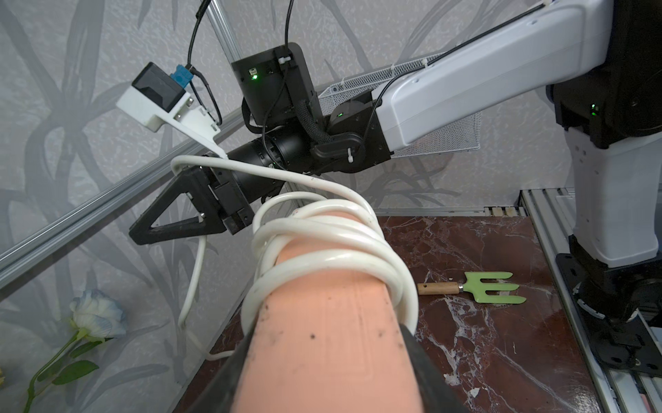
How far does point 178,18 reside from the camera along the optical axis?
0.554 m

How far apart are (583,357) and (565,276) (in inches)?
5.40

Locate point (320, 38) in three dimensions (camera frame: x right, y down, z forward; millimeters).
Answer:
(-23, -403, 595)

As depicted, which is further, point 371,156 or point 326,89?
point 326,89

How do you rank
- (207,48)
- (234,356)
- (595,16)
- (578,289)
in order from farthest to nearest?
(207,48) > (578,289) > (595,16) > (234,356)

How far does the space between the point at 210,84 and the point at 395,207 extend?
0.674 metres

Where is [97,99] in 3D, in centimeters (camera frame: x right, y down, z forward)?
(-42.6, -18.1, 42.3)

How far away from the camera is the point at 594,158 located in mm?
243

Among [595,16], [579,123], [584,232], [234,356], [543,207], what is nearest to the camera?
[234,356]

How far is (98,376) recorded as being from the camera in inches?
16.31

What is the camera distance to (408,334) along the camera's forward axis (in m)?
0.074

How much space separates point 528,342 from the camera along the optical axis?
0.395 m

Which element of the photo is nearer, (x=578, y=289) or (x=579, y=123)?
(x=579, y=123)

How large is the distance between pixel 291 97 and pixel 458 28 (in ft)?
1.577

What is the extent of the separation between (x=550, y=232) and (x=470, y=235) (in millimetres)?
161

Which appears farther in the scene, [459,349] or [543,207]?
[543,207]

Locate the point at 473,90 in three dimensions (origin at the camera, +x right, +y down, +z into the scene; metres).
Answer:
(0.132, -0.099, 0.212)

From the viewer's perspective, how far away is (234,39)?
660 mm

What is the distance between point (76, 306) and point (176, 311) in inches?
8.01

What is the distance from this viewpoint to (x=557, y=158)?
0.573 meters

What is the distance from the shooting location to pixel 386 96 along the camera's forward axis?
8.88 inches

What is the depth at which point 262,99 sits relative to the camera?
9.01 inches

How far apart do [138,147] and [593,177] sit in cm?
72.9
